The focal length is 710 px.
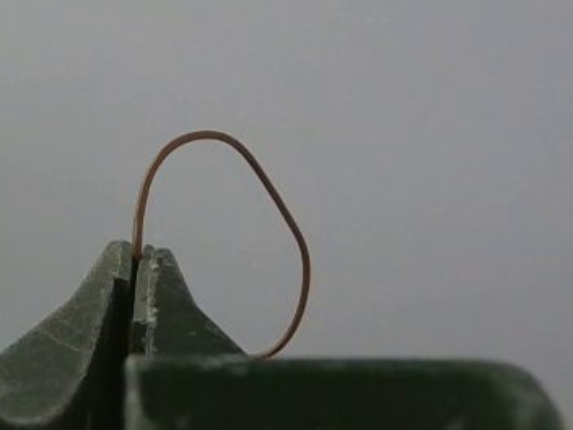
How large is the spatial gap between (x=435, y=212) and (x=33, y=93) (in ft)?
1.33

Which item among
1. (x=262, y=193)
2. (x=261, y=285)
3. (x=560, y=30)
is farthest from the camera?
(x=261, y=285)

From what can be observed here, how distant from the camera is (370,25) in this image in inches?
24.35

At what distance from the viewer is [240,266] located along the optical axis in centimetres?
74.5

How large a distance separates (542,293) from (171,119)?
0.40 metres

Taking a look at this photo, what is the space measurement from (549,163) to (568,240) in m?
0.08

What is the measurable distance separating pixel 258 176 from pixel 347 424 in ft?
2.13

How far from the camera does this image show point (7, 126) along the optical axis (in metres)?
0.69

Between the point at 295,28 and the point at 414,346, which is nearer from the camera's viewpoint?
the point at 295,28

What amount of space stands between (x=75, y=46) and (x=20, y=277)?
0.29 meters

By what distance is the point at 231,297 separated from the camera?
76.3 cm

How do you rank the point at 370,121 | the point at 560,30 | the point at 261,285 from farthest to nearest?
the point at 261,285 → the point at 370,121 → the point at 560,30

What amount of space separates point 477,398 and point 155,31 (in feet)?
2.08

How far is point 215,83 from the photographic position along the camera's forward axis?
25.68 inches

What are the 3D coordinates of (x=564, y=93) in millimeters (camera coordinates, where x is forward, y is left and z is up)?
(638, -231, 104)

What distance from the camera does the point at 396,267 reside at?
0.73 meters

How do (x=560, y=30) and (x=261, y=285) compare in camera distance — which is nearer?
(x=560, y=30)

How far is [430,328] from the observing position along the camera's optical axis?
0.76 m

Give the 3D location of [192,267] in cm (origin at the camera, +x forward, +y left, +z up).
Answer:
(75.1, 10.1, -5.6)

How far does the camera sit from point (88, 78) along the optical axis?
25.86 inches

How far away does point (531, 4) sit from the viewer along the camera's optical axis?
602 millimetres

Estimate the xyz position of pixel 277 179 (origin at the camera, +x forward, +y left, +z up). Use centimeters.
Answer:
(69.5, 1.1, 3.5)

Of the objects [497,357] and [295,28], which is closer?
[295,28]
